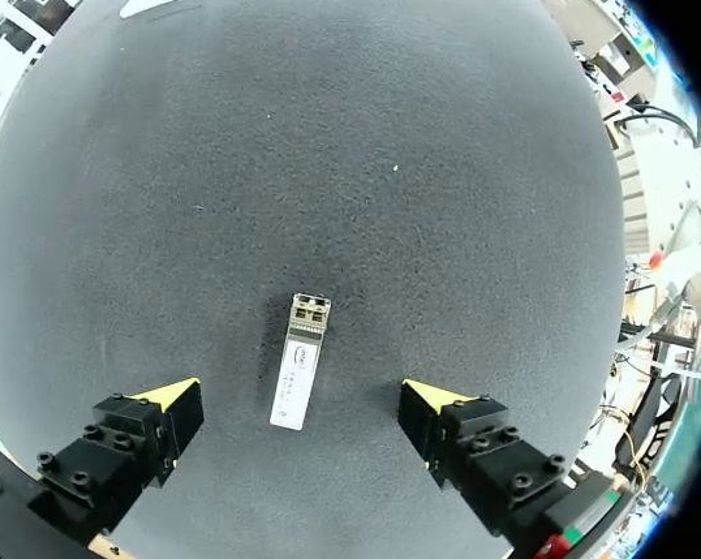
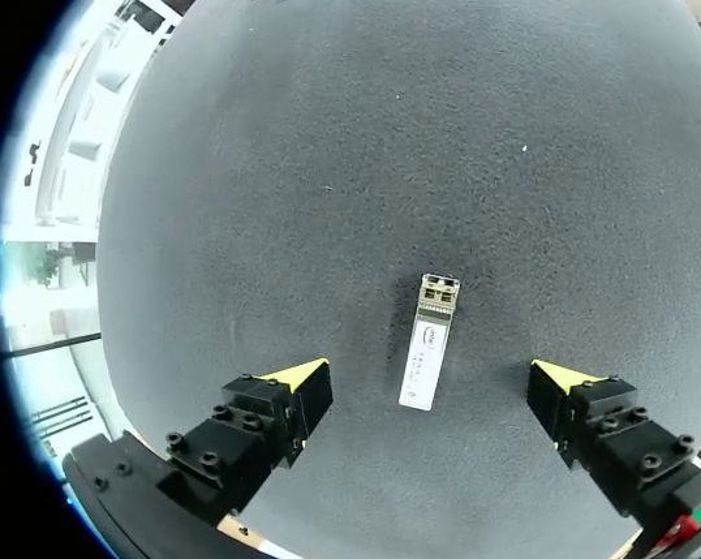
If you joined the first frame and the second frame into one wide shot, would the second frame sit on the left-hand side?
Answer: yes
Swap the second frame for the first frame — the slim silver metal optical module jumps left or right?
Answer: left
